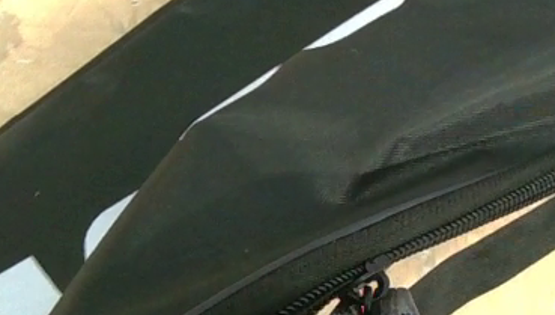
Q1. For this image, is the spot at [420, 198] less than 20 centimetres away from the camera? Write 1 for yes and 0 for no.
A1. 1

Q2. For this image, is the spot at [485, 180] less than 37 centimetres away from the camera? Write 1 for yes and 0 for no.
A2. 1

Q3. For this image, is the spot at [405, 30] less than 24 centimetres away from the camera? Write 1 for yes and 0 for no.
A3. 1

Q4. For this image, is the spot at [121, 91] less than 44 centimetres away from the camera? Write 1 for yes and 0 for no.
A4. 1

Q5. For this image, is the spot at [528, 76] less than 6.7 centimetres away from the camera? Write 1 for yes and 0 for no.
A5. 0

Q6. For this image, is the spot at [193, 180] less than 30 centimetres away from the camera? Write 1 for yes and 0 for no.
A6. 1

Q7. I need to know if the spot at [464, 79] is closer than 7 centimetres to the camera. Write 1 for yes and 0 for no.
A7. 0

